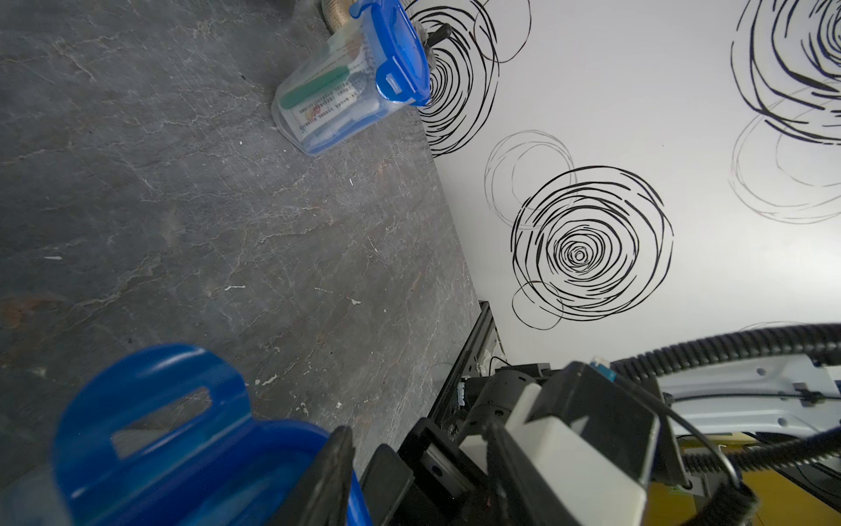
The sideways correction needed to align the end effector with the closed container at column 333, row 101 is 8 cm left.
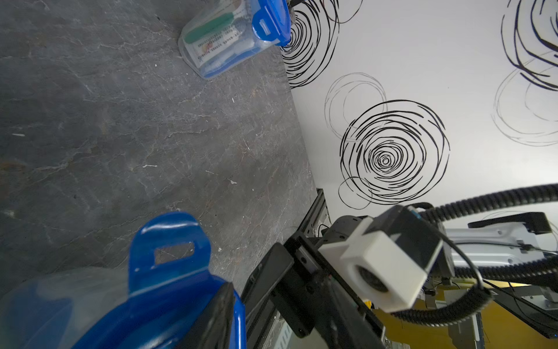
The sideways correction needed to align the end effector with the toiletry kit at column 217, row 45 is 8 cm left.
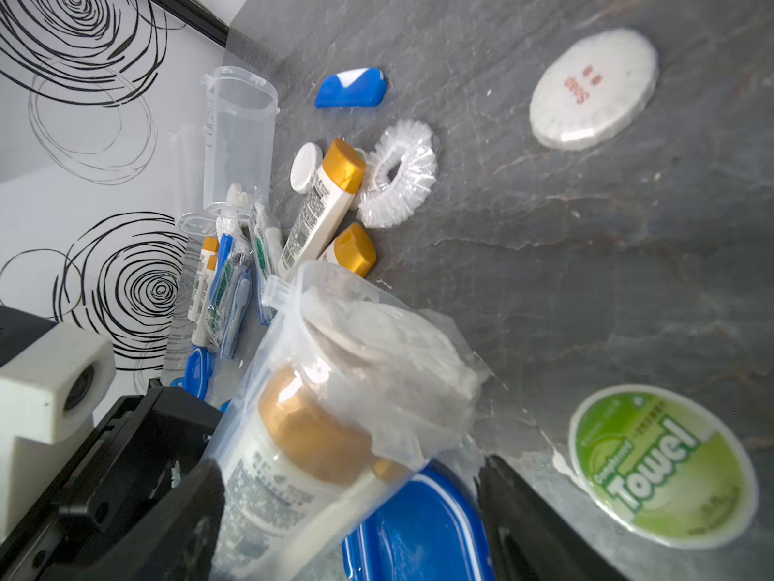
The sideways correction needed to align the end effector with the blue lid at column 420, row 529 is 4 cm right.
